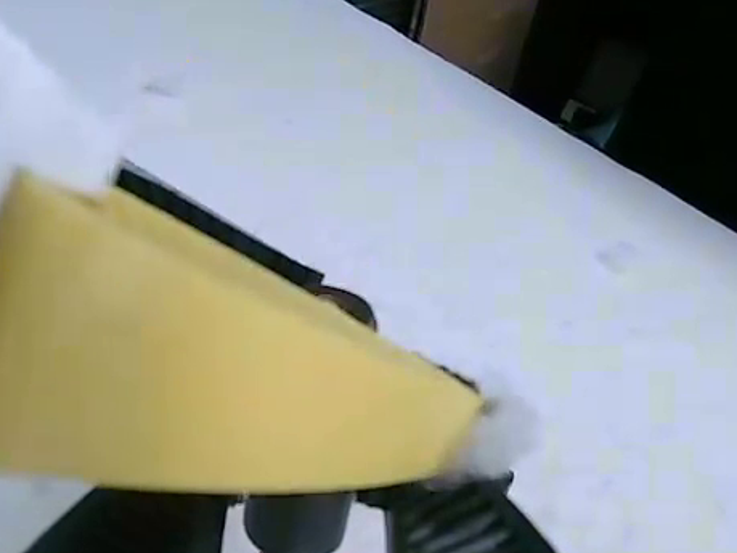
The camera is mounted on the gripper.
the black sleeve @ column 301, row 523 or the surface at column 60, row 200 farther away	The black sleeve @ column 301, row 523.
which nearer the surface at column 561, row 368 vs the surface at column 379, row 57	The surface at column 561, row 368.
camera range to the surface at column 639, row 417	0.296 m.
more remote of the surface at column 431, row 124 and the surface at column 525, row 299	The surface at column 431, row 124.
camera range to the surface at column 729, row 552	0.257 m.
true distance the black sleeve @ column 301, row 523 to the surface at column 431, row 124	0.346 m.
